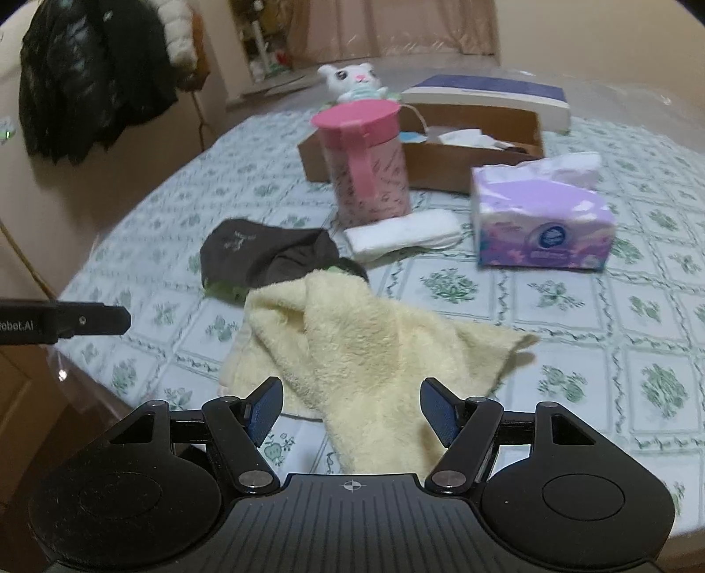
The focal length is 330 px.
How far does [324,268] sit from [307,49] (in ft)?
7.657

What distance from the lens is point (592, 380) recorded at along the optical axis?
7.52 inches

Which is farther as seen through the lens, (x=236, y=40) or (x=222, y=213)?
(x=236, y=40)

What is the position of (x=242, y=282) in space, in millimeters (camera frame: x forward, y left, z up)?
(297, 103, 20)

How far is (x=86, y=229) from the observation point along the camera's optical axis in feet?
3.366

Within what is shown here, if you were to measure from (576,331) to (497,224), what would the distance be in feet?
0.365

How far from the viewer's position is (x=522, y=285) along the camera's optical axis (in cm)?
26.5

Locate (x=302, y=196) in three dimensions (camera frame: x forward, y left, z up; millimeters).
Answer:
(450, 72, 154)

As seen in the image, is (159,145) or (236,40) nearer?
(159,145)

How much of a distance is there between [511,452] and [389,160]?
0.278m

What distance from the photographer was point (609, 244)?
0.750 feet

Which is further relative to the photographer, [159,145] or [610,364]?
[159,145]

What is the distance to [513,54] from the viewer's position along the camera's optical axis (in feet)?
3.161

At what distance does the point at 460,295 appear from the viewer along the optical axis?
27.5cm

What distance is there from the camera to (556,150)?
1.418 feet

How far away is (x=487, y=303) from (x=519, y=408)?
0.097 meters

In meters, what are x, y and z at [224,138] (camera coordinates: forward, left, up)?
(0.750, 0.341, 0.440)

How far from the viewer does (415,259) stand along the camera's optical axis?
1.048 ft

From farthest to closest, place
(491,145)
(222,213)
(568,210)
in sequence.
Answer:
1. (222,213)
2. (491,145)
3. (568,210)

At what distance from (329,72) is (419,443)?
71.8cm

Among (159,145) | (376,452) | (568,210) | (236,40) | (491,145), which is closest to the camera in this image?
(376,452)

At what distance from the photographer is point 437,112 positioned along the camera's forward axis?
494 millimetres

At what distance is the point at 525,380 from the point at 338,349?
13.7 centimetres
